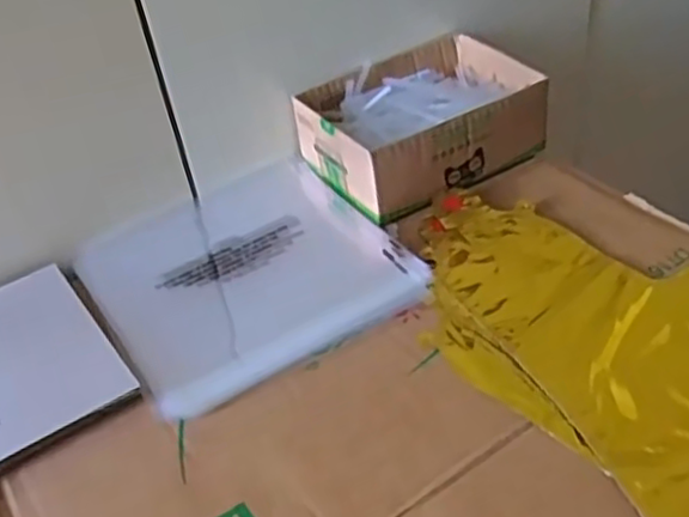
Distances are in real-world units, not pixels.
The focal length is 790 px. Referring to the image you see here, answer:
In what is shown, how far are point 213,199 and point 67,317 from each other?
19.6cm

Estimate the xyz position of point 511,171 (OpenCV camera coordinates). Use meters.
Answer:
(0.146, -0.075, 0.687)

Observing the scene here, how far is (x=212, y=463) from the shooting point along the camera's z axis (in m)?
0.487

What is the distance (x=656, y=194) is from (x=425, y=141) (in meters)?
1.041

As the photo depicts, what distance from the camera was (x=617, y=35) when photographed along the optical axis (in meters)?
1.499

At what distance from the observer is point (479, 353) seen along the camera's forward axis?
0.528 meters

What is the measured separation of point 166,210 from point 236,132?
0.100 m

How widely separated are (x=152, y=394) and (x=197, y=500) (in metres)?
0.092

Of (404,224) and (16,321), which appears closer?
(16,321)

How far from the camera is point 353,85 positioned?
0.706 meters

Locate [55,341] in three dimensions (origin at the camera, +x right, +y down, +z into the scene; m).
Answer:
(-0.200, 0.058, 0.566)

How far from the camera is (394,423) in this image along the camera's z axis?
49.4 centimetres

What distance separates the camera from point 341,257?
613 mm

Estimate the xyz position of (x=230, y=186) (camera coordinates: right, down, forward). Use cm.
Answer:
(-10.3, -6.6, 73.7)

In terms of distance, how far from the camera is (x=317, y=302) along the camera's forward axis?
0.580 m

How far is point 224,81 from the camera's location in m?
0.747

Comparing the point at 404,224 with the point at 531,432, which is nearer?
the point at 531,432

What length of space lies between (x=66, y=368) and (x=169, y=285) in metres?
0.101

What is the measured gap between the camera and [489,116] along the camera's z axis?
2.130ft

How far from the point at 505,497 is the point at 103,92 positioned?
0.504m

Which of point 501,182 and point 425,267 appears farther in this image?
point 501,182

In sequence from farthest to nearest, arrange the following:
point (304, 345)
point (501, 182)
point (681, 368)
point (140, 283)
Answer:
point (501, 182)
point (140, 283)
point (304, 345)
point (681, 368)

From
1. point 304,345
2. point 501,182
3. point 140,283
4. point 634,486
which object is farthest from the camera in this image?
point 501,182
